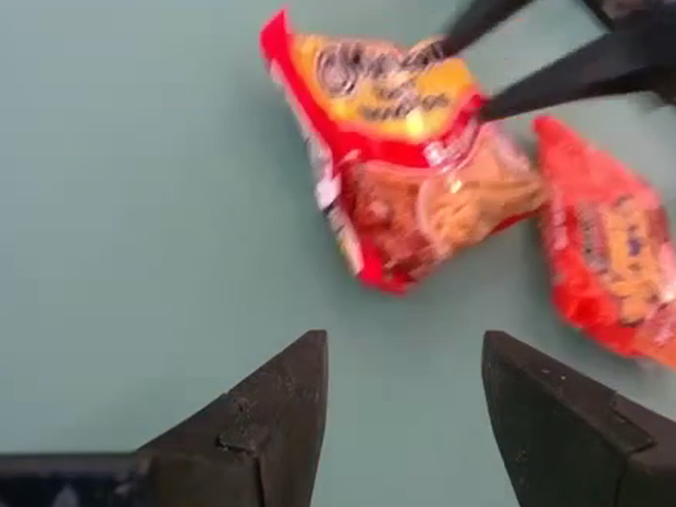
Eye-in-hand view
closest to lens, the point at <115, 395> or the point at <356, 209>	The point at <115, 395>
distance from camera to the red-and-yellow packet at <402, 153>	18.8 centimetres
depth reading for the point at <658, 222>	28.4 centimetres
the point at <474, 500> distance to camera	18.4 centimetres
